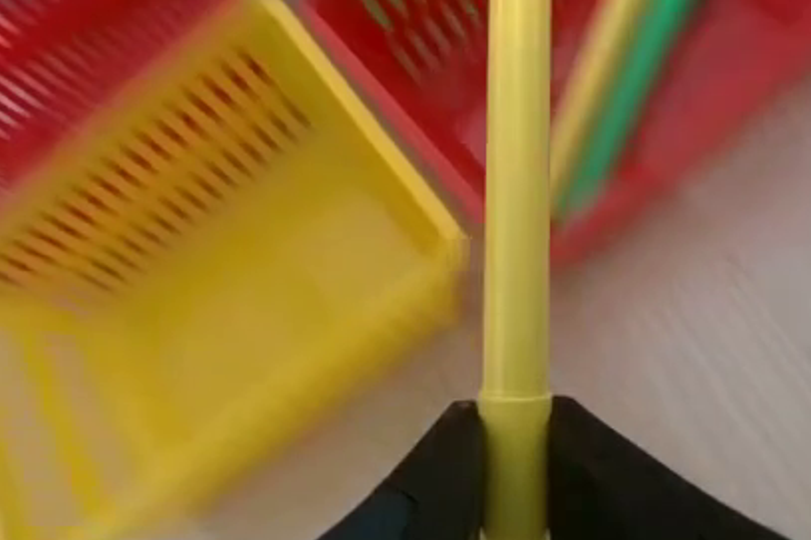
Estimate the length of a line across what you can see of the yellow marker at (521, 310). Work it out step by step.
Real size ≈ 1.0 cm
Opposite edges: (485, 310), (548, 310)
Apparent size = 548 - 485 = 63 px
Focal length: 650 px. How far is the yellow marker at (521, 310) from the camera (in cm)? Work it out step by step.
Distance from the camera = focal length · real size / apparent size = 650 · 1.0 / 63 = 10.3 cm
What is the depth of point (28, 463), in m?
0.196
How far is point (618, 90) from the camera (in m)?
0.209
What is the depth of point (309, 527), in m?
0.211
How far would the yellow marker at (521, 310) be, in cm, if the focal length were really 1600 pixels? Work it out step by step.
Distance from the camera = focal length · real size / apparent size = 1600 · 1.0 / 63 = 25.4 cm
